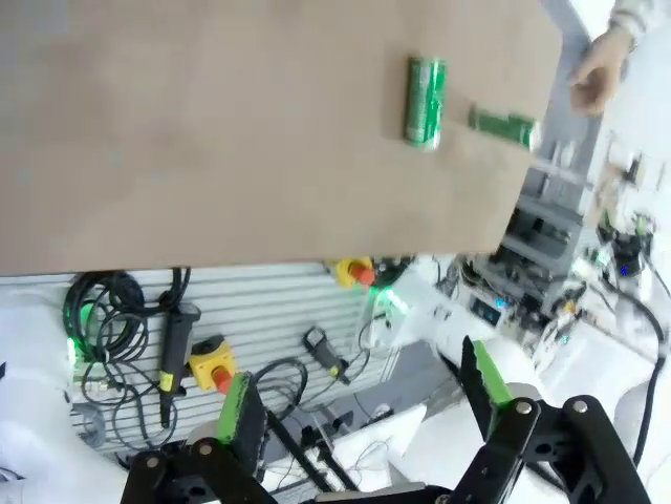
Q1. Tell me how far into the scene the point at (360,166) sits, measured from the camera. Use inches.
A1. 21 inches.

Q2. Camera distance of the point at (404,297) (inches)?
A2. 34 inches.

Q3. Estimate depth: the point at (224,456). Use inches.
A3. 4 inches.

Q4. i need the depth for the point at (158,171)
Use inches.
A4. 14 inches.

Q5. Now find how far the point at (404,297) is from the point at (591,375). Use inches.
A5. 83 inches.

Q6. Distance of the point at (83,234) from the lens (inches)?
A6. 13 inches.

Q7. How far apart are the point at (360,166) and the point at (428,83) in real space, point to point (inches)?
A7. 6 inches.

